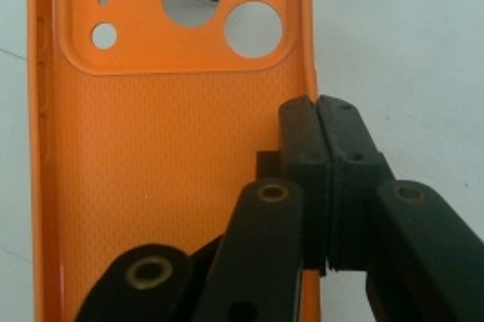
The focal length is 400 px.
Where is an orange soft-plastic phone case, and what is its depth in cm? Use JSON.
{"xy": [153, 106], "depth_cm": 9.6}
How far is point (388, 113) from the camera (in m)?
0.20
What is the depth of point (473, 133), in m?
0.20
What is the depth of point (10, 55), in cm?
22.8
